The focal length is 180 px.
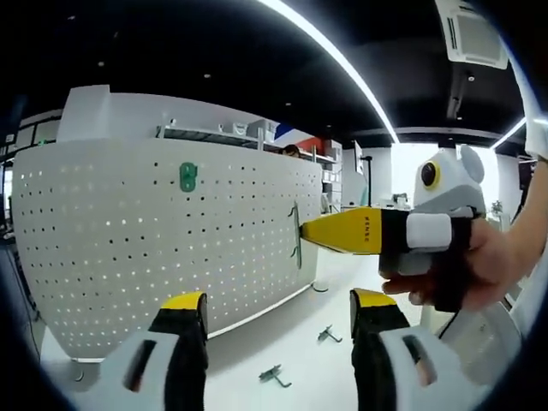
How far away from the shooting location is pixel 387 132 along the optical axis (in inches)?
157.51

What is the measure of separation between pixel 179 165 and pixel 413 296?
0.327 meters

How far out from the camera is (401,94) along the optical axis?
7.597 feet

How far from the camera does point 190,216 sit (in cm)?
25.8

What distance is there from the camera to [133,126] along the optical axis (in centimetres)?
173.6

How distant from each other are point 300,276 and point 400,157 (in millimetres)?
5615

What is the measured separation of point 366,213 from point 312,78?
3048mm

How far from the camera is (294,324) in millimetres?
350

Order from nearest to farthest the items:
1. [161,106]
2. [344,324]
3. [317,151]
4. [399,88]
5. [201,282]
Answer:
[201,282]
[344,324]
[161,106]
[399,88]
[317,151]

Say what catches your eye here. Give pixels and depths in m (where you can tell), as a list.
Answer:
- board (129,248): 0.189 m
- hook (298,243)
- white pegboard (154,240): 0.217 m

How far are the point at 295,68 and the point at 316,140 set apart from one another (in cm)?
278.7

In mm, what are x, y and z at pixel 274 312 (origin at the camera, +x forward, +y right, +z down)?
(399, -5, 256)

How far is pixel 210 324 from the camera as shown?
288mm

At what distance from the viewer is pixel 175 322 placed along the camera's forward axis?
61 millimetres

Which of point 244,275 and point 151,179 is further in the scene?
point 244,275

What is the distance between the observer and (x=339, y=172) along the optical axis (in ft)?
15.504

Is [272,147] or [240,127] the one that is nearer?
[240,127]

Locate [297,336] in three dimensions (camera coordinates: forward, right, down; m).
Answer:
(0.310, 0.044, 0.266)
